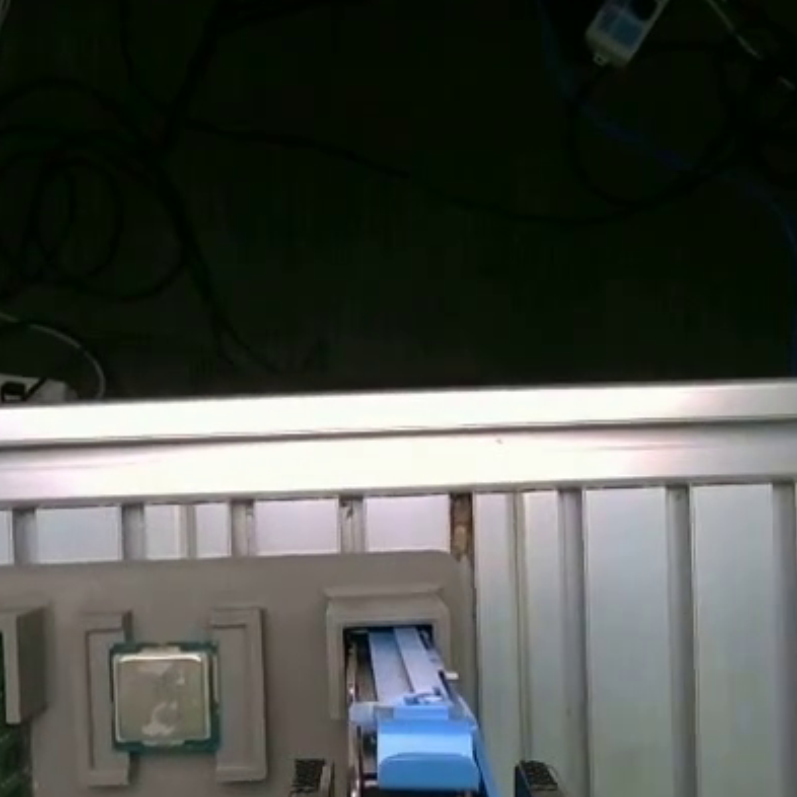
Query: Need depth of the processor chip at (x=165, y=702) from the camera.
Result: 27.1 centimeters
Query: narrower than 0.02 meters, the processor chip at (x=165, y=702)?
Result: No
